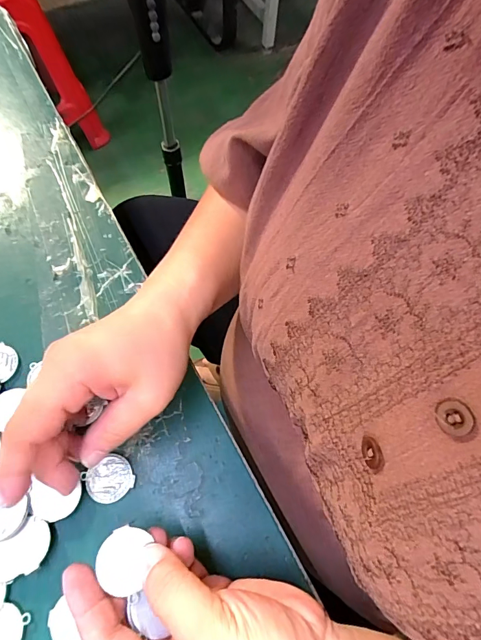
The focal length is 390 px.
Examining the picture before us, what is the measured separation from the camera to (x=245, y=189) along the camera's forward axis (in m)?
0.266

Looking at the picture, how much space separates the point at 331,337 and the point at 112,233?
0.233 m

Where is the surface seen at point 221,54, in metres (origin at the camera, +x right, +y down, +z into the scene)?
(-0.080, -1.110, 1.599)

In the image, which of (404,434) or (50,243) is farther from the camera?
(50,243)

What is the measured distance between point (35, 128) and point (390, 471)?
1.411 feet

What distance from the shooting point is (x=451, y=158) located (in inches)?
5.53

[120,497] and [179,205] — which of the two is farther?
[179,205]

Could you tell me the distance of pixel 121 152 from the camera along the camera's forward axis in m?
1.350

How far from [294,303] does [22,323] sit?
224 millimetres

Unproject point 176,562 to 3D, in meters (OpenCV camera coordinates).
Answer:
(-0.031, 0.115, 0.183)

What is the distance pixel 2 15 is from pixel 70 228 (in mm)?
333

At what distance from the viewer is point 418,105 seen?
14.8 cm

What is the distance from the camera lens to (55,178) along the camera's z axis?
0.357 meters

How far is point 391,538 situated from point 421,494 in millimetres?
26

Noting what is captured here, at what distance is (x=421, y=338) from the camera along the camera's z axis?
0.487 feet

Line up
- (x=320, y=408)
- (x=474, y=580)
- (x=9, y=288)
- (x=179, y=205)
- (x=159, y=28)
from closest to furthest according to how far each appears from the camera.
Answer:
(x=474, y=580) < (x=320, y=408) < (x=9, y=288) < (x=179, y=205) < (x=159, y=28)

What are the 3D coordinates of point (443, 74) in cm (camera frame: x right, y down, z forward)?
(7.3, -8.9, 14.1)

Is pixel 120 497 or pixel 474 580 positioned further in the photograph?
pixel 120 497

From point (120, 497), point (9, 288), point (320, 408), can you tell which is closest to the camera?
point (320, 408)

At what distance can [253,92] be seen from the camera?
173.8 cm

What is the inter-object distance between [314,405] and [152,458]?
12.9cm

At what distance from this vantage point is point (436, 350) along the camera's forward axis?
0.475ft

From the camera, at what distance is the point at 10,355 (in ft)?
0.924
